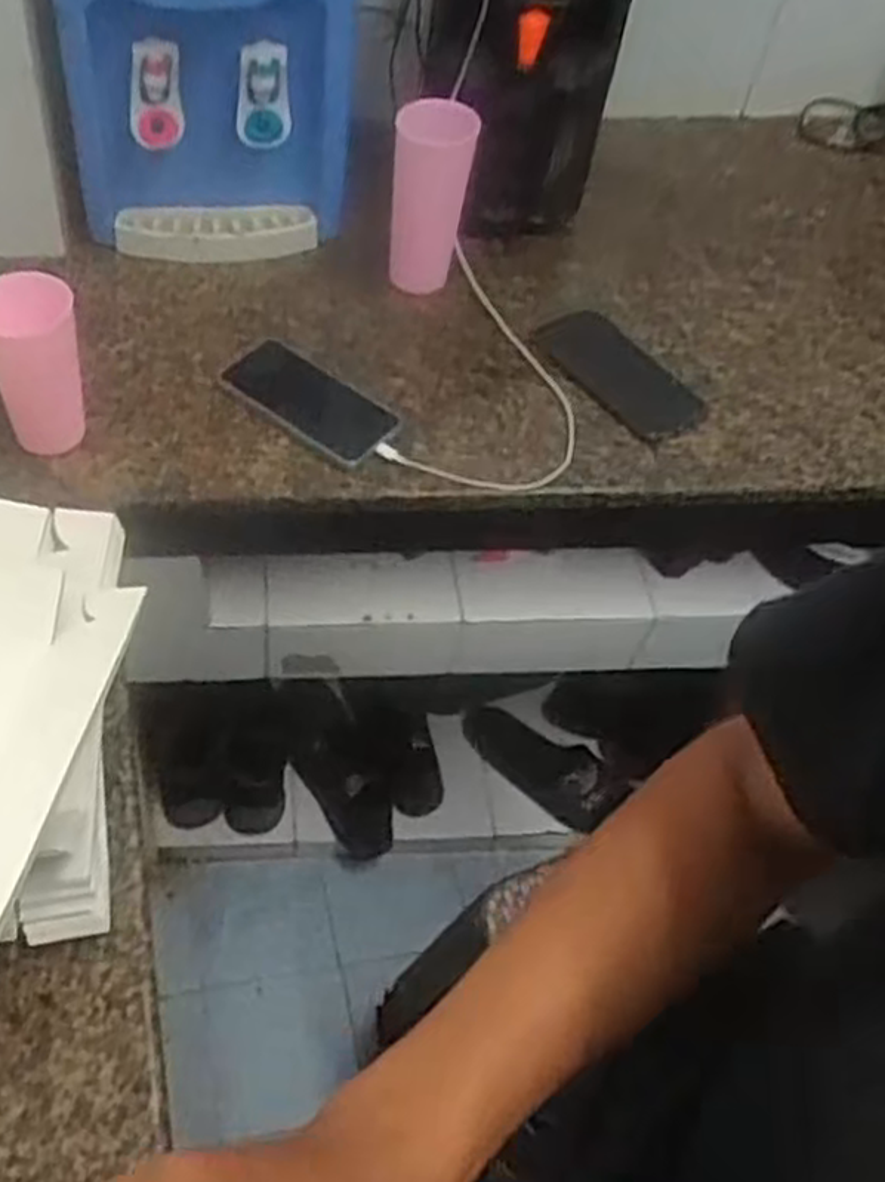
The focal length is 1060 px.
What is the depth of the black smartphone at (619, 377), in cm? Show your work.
Opposite edges: (552, 319), (684, 433)
Actual size across the view: about 16.3 cm
Size in pixels = sqrt((684 - 552)^2 + (433 - 319)^2) = 174 px
Depth = focal length * actual size / size in pixels = 1060 * 16.3 / 174 = 99.3 cm
